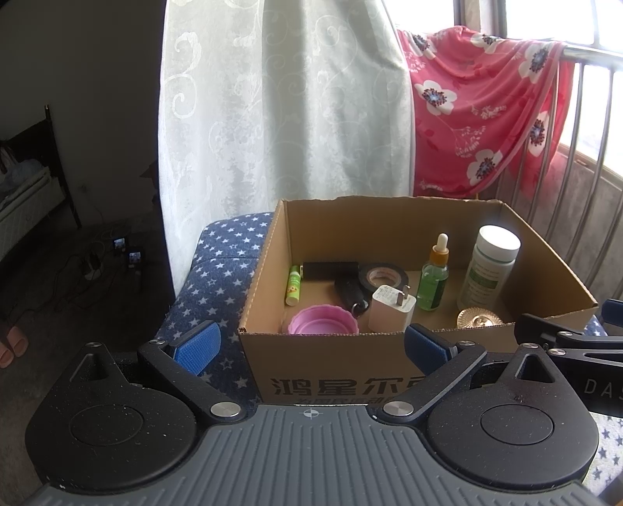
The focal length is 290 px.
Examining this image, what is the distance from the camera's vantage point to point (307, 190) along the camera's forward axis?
39.38 inches

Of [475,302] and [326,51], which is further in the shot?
[326,51]

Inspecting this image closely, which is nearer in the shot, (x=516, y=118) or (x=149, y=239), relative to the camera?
(x=516, y=118)

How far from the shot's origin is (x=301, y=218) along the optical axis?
0.365m

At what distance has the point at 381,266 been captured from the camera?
38.5 cm

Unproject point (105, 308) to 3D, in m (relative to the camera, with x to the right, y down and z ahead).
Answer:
(-0.889, 0.223, 1.015)

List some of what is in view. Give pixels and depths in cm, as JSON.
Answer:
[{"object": "cardboard box", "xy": [323, 362], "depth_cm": 19.2}, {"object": "pink lid", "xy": [322, 319], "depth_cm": 31.3}, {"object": "gold ribbed cap", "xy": [479, 317], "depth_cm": 25.8}, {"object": "white patterned curtain", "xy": [280, 109], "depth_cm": 82.2}, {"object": "white-capped pill bottle", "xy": [489, 268], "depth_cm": 27.1}, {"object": "green lip balm tube", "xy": [294, 285], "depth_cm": 36.4}]

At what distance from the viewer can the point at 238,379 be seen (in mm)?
264

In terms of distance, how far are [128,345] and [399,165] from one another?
125.7 cm

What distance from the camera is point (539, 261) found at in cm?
25.8

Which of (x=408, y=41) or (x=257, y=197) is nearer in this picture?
(x=257, y=197)

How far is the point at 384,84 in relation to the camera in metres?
0.934

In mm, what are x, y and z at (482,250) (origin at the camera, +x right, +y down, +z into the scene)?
(179, -6, 273)

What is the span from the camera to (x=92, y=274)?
114.0cm

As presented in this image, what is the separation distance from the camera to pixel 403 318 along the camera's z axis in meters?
0.276

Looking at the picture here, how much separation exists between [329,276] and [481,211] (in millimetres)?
225

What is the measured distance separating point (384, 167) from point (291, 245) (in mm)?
851

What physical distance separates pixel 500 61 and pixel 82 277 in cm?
229.7
